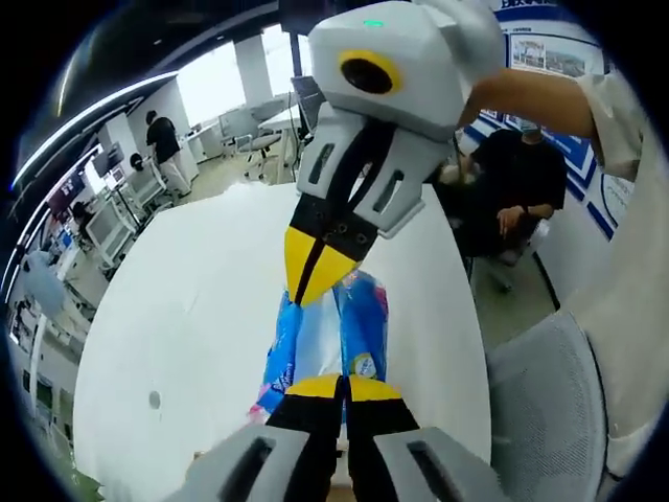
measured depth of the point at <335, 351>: 128 millimetres
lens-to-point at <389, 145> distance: 104 millimetres
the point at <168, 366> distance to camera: 306 millimetres
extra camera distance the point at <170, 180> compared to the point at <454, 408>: 2030 millimetres
